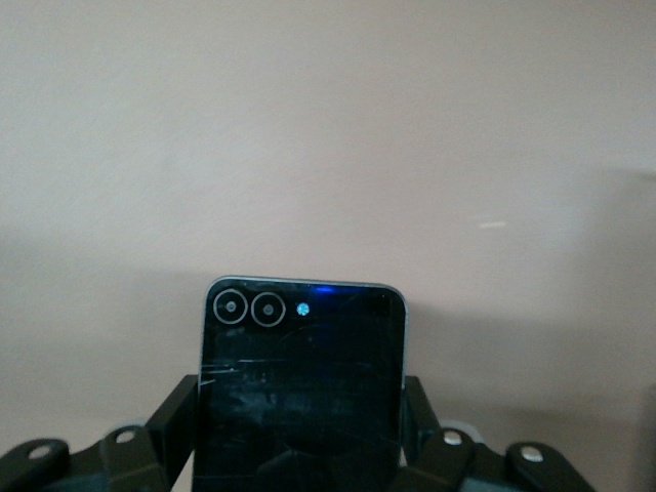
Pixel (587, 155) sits 234 mm from the camera.
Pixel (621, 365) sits 235 mm from the camera.
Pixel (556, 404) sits 233 mm from the camera.
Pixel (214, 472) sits 139 mm from the camera.
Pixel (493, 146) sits 231 mm from the camera.
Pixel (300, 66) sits 226 mm from the camera.
